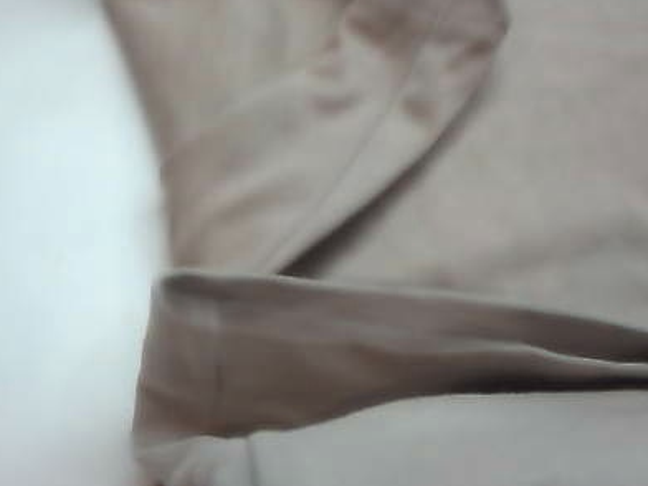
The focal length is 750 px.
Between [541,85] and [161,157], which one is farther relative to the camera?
[541,85]

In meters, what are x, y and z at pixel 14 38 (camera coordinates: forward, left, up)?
(0.263, 0.108, 0.071)

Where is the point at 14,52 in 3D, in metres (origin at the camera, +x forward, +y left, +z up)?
(0.261, 0.107, 0.066)

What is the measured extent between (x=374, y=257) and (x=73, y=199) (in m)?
0.101

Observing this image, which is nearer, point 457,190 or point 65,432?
point 65,432

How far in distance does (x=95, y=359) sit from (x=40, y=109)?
0.089m

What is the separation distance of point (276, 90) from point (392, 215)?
0.205 ft

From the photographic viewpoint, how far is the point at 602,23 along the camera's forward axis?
31.6 centimetres

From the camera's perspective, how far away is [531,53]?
30.3cm

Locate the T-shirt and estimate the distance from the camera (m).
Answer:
(571, 181), 0.282 m

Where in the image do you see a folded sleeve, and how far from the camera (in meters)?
[414, 47], 0.279 meters

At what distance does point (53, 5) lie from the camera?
0.270 meters

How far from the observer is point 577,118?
294 mm

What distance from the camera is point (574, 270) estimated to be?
0.875 ft

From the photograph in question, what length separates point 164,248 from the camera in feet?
0.794

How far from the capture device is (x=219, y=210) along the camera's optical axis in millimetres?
248

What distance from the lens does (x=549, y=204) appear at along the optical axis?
0.276 m

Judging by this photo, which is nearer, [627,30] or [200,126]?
[200,126]

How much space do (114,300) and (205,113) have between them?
0.239ft
